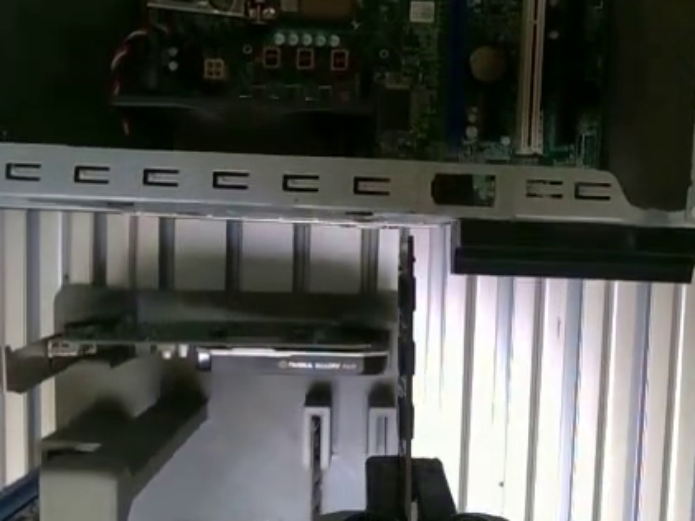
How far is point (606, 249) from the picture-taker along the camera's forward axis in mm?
226

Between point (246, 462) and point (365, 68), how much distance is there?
0.766 ft

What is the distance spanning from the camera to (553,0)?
1.138 ft

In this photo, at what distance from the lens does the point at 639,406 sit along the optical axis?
0.374 metres

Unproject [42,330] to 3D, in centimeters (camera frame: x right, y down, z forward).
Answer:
(-17.9, 4.1, 38.3)

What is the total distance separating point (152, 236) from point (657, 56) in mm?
273

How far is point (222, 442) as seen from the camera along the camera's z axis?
0.376 metres

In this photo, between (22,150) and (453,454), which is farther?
(453,454)

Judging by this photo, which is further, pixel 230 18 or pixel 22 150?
pixel 230 18

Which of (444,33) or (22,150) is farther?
(444,33)

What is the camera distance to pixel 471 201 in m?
0.204

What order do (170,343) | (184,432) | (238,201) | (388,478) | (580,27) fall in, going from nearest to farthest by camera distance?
1. (388,478)
2. (238,201)
3. (170,343)
4. (184,432)
5. (580,27)

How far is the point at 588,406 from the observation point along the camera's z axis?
1.230ft

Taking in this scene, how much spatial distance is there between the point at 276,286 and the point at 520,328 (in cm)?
14.3

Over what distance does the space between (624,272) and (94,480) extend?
21.0 cm

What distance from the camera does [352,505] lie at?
374mm

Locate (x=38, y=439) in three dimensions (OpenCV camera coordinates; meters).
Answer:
(-0.184, 0.107, 0.387)

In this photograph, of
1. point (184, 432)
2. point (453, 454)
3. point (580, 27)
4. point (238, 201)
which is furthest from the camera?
point (453, 454)

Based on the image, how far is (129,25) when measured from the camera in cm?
34.0

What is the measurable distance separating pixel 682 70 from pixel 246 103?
15.0 cm

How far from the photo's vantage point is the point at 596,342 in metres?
0.373

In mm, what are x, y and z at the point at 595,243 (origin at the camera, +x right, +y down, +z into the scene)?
(85, -6, 223)

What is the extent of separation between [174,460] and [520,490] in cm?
20.4
